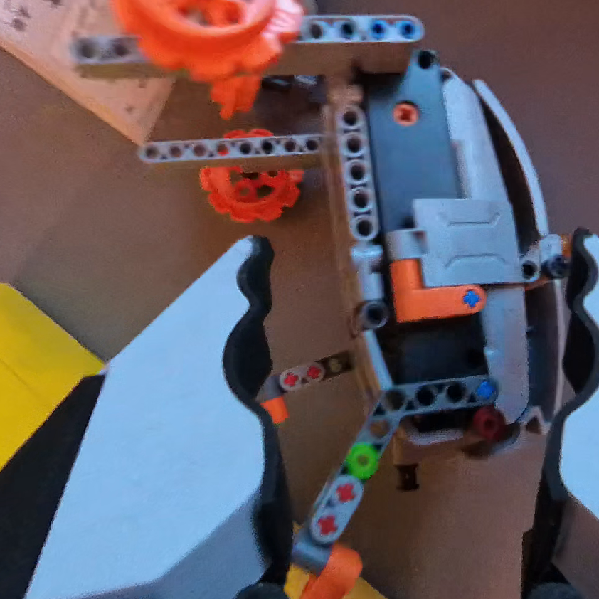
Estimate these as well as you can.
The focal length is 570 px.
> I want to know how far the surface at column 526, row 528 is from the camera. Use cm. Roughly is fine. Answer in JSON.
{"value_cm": 20}
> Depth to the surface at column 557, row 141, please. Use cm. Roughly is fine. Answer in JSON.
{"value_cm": 20}
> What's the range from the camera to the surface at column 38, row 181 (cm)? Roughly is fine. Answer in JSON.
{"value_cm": 33}
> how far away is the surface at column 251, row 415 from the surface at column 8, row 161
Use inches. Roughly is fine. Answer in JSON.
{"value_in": 12}
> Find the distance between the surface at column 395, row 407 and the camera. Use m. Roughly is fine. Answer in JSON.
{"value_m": 0.14}
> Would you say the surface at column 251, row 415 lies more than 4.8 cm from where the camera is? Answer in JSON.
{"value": true}
